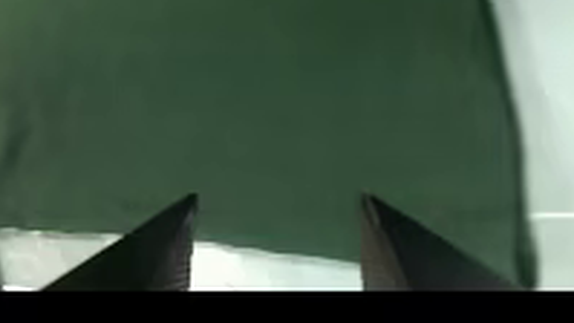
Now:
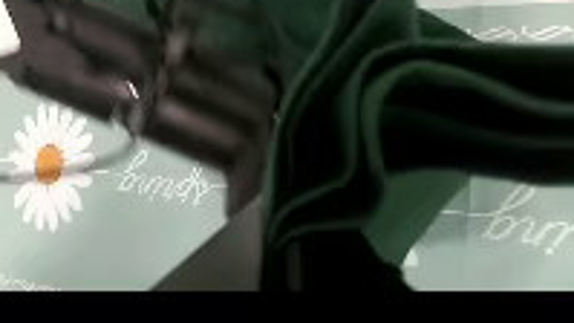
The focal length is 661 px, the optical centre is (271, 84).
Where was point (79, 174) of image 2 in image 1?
out of view
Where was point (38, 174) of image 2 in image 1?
out of view
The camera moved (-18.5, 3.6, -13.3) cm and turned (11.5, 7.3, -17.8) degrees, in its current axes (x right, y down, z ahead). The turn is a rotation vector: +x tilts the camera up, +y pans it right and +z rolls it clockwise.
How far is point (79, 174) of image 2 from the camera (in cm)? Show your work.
Same point in image 1: out of view, so can't triangulate
Depth ≈ 61.2 cm
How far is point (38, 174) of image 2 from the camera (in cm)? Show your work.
Same point in image 1: out of view, so can't triangulate
Depth ≈ 64.1 cm
